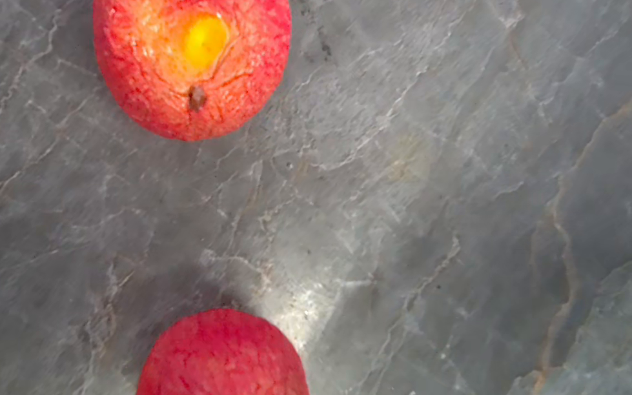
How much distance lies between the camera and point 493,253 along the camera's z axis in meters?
0.198

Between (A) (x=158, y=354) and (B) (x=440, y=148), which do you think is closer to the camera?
(A) (x=158, y=354)

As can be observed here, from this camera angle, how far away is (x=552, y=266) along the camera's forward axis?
0.691 ft

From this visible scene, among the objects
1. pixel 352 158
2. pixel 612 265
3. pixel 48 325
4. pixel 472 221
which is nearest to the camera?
pixel 48 325

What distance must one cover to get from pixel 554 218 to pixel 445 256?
0.184ft

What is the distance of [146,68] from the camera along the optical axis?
97 millimetres

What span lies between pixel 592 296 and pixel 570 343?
0.022 m

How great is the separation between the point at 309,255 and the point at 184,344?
2.39 inches

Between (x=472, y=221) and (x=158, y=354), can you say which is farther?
(x=472, y=221)

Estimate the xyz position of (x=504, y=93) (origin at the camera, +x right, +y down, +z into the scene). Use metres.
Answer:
(0.075, -0.041, 0.200)

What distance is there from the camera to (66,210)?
12.8 cm

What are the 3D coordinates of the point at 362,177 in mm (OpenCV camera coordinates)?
(16, -7, 172)

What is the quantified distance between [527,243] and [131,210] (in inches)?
6.41

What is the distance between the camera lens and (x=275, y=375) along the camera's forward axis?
0.115 m

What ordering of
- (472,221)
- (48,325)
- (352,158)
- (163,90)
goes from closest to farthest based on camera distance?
(163,90) < (48,325) < (352,158) < (472,221)

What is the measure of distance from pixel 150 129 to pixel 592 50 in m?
0.200

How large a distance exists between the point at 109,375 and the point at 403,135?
0.442 feet

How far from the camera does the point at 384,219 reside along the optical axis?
0.579 feet

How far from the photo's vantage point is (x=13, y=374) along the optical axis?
0.122 metres

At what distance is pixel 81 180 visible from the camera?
12.9 cm

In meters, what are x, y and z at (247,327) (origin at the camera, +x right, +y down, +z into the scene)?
(-0.020, 0.035, 0.125)

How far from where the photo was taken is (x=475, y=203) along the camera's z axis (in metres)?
0.194

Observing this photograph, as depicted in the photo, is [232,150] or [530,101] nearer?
[232,150]
